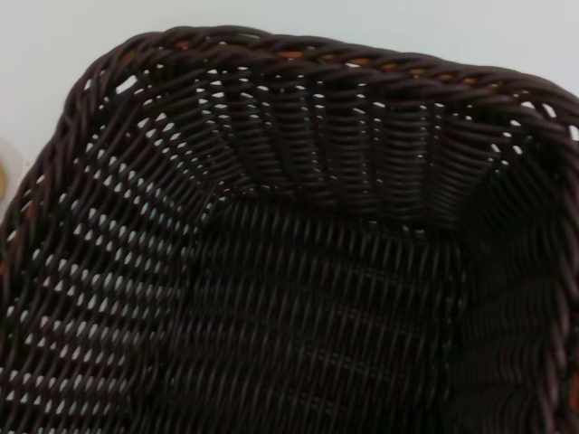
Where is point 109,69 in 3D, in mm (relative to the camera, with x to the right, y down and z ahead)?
(-74, -59, 219)

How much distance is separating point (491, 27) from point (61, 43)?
270 millimetres

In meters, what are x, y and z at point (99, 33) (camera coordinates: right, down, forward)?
(-0.128, -0.121, 0.361)

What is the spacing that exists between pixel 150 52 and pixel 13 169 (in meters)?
0.168

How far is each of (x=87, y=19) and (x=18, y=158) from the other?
0.104 meters

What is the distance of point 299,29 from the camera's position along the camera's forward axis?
0.332m

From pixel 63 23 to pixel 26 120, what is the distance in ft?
0.243

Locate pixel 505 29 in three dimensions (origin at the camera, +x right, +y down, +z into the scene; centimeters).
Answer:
(11.6, -10.5, 30.6)

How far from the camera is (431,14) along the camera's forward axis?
1.044 feet

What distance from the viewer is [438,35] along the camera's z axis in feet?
1.026

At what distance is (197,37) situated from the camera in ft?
0.711

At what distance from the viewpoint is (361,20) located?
0.326 meters

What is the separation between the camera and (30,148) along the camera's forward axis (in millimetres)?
340

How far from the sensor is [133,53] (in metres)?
0.220

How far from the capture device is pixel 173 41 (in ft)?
0.716

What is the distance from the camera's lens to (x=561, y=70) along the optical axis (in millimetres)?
292
